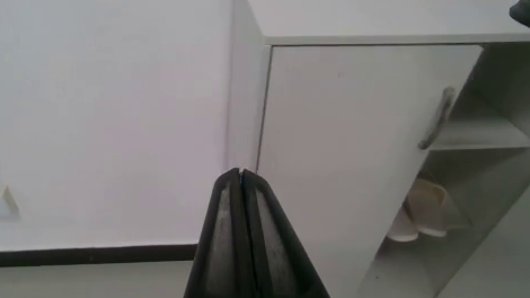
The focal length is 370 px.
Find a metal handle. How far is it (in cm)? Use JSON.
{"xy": [449, 93], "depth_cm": 51.1}
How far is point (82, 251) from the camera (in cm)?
117.7
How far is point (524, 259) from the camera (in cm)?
76.5
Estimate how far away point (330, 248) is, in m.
0.759
